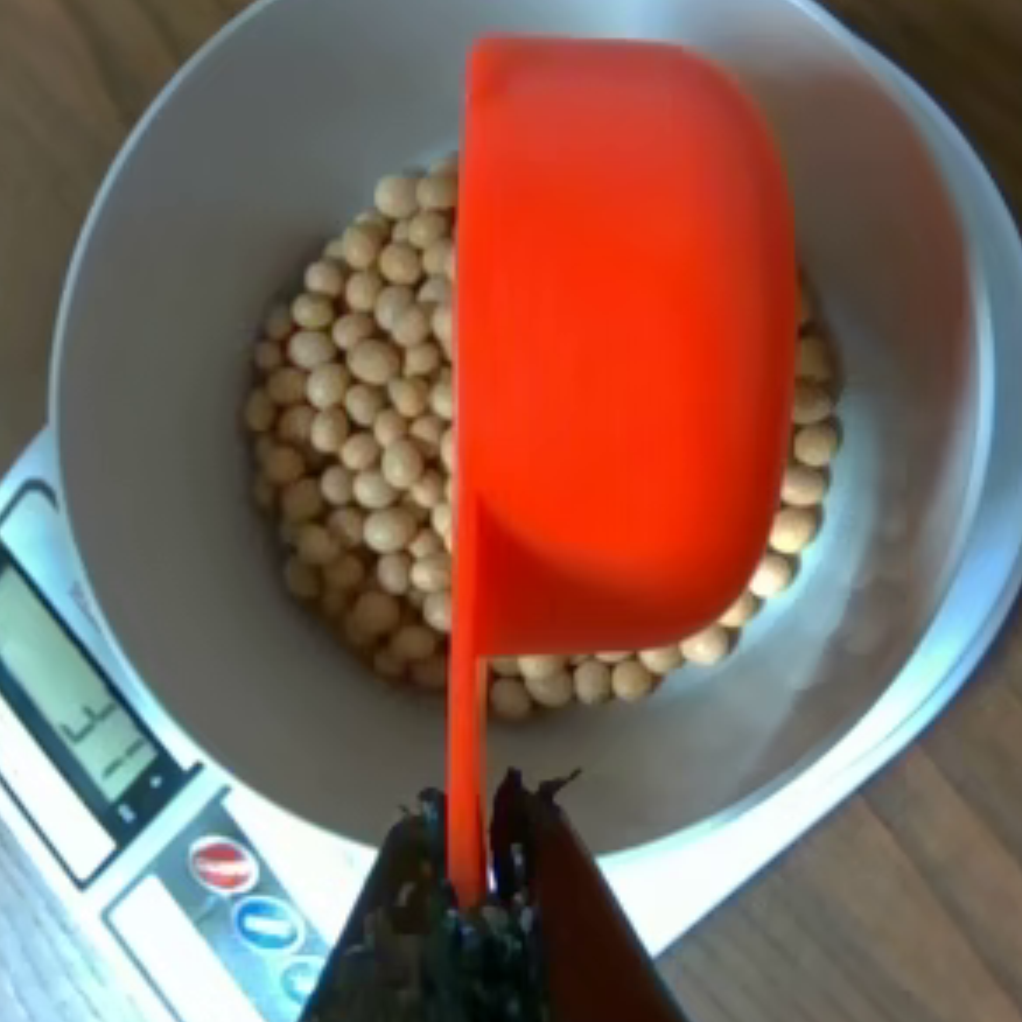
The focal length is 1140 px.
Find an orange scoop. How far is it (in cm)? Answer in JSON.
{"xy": [624, 204], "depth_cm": 9.5}
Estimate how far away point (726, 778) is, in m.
0.135
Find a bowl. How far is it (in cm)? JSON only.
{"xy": [306, 103], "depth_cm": 15.8}
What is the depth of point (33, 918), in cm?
25.4
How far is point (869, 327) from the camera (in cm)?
15.3
